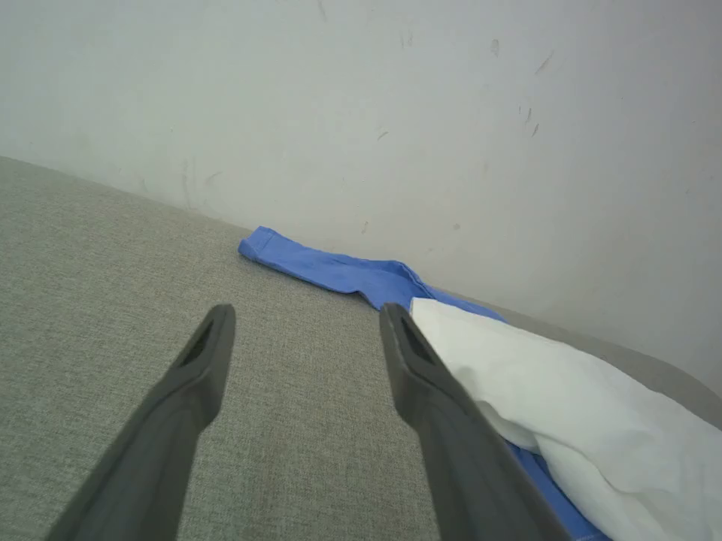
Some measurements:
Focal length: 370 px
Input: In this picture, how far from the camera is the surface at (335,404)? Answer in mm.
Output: Its depth is about 220 mm.
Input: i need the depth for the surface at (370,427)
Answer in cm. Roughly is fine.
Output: It's 22 cm away.
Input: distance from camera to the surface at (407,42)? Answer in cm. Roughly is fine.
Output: It's roughly 42 cm from the lens.
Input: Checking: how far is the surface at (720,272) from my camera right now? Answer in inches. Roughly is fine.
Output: 25 in, roughly.
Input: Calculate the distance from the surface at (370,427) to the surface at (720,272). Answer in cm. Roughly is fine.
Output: I'd say 71 cm.
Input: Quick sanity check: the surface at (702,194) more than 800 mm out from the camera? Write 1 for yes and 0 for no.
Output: 0
